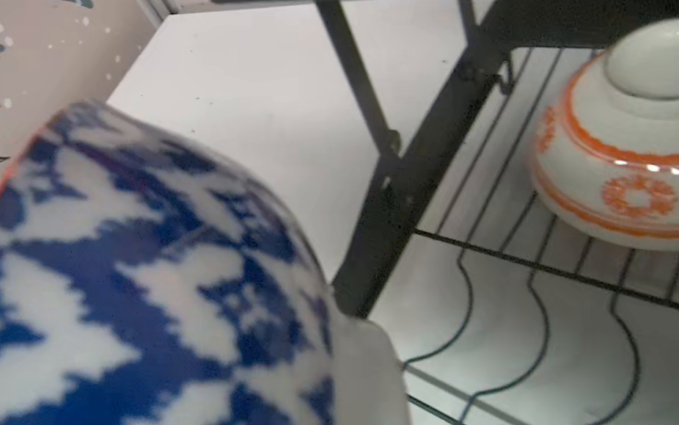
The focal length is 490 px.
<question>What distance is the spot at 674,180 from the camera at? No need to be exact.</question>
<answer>Approximately 26 cm</answer>
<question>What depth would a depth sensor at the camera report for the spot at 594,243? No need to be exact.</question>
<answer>Approximately 31 cm</answer>
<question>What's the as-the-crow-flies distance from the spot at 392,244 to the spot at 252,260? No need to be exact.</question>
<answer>Approximately 25 cm</answer>
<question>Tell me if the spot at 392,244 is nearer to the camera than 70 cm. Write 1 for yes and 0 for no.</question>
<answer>1</answer>
